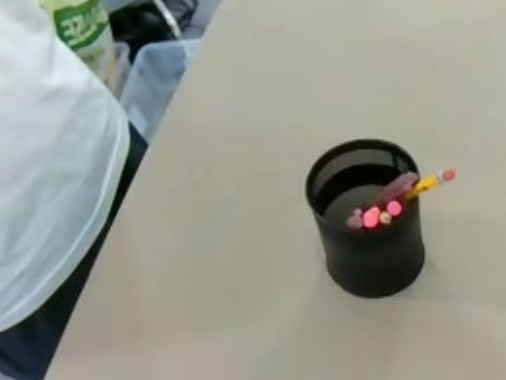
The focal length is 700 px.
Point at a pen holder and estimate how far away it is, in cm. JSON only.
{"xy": [373, 262], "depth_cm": 51.5}
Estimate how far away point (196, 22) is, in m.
2.243
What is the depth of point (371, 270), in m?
0.526
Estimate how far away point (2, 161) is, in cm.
66.2
